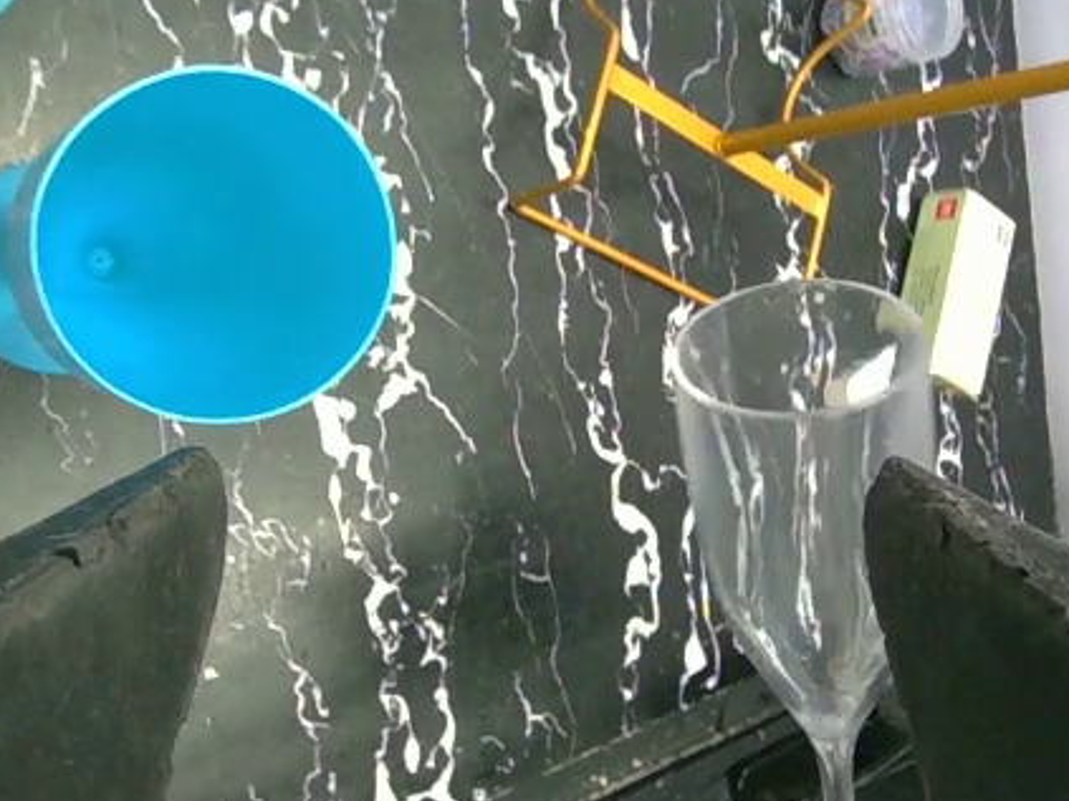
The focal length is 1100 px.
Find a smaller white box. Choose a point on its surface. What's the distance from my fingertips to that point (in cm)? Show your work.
Where the fingertips would meet: pixel (541, 474), depth ≈ 14.9 cm
Smaller white box: pixel (961, 231), depth ≈ 63.9 cm
Ahead = object depth - fingertip depth = 63.9 - 14.9 = 49.0 cm
Right of the fingertips ≈ 23.8 cm
Down from the fingertips ≈ -8.4 cm
Total distance = sqrt(ahead^2 + right^2 + down^2) = sqrt(49.0^2 + 23.8^2 + (-8.4)^2) = 55.1 cm
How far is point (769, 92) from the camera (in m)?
0.59
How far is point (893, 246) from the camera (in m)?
0.66
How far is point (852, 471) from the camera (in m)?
0.22
